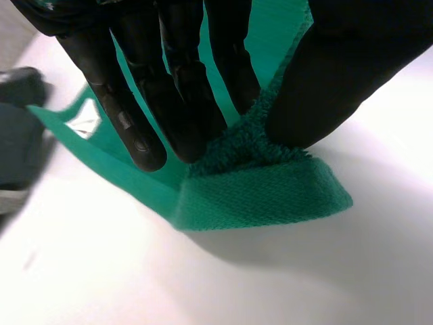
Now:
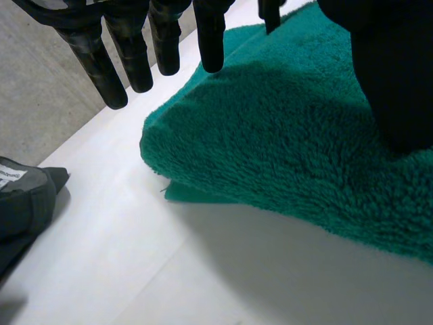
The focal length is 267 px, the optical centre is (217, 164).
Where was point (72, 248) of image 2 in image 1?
[72, 99]
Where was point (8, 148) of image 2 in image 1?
out of view
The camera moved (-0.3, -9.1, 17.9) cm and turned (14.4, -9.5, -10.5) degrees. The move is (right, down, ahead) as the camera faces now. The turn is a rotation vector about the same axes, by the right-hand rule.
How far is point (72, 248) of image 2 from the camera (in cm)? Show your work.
In image 1: (72, 99)
Lens distortion: small
Without the rotation = (72, 99) rotated by (-14.4, 9.5, 10.5) degrees = (136, 150)
Disparity in y = 150 − 248 = -98 px
Pixels from centre = 150 − 164 = -14 px
Depth = (focal length × move down − pixels from centre × move ahead) / disparity = (267 × (-9.1) − (-14) × 17.9) / (-98) = (-2429.7 − (-250.6)) / (-98) = -2179.1 / (-98) = 22.2 cm
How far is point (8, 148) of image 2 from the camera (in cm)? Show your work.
In image 1: out of view, so can't triangulate
Depth by eye ≈ 53.5 cm
